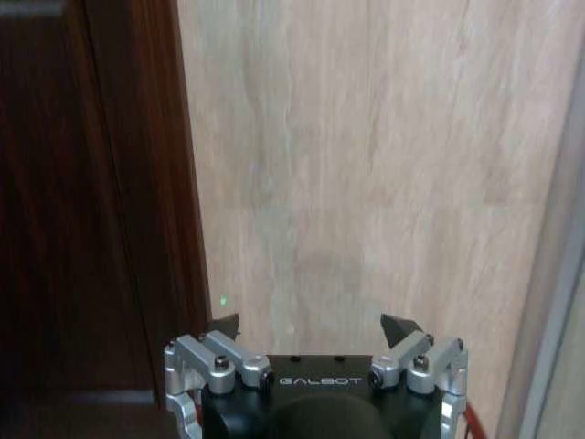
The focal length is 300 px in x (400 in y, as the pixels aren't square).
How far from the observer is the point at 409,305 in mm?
525

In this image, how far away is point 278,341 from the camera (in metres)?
0.550
